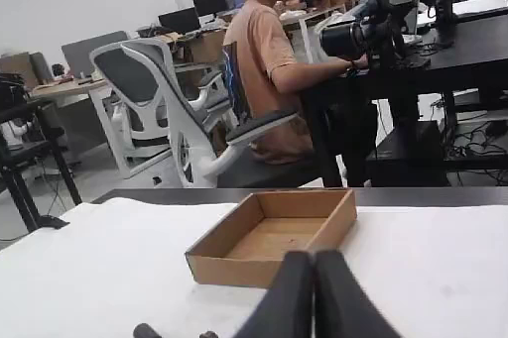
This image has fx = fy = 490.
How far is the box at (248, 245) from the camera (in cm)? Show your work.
Actual span: about 21.1 cm
Endpoints: (193, 277), (350, 189)
Span in the image = sqrt((350 - 193)^2 + (277 - 189)^2) = 180 px
Depth = focal length * actual span / span in the image = 490 * 21.1 / 180 = 57.4 cm
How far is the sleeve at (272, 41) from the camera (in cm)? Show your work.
Actual span: about 10.0 cm
Endpoints: (257, 47), (286, 36)
Span in the image = sqrt((286 - 257)^2 + (47 - 36)^2) = 31 px
Depth = focal length * actual span / span in the image = 490 * 10.0 / 31 = 158.1 cm
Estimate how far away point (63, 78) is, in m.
4.533
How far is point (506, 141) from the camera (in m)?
2.550
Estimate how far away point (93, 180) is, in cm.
394.7
